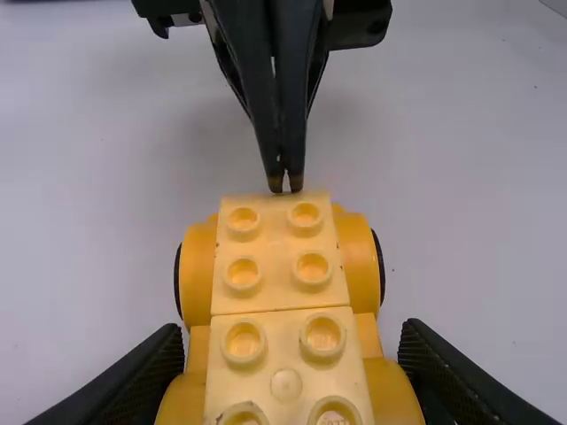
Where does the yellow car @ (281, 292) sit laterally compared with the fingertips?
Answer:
Left by 0.3 cm.
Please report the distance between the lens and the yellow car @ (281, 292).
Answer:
8.0 cm.
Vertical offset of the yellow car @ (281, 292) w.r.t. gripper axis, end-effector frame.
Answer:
Up by 2.1 cm.
